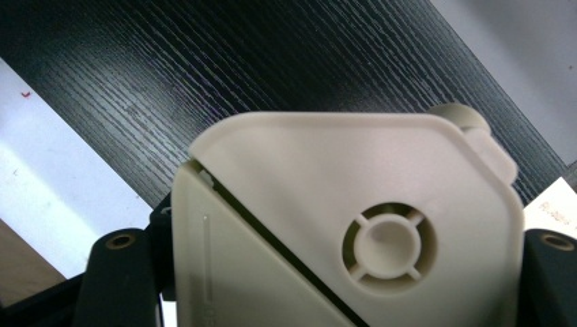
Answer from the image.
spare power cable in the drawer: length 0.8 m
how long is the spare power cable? 0.8 m
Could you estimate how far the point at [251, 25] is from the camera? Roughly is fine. 17 centimeters
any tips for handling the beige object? hold it by the sides, firm but gentle
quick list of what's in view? beige object, black gripper parts, dark grained surface, white sheets
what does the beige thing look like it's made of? It looks like hard moulded plastic.
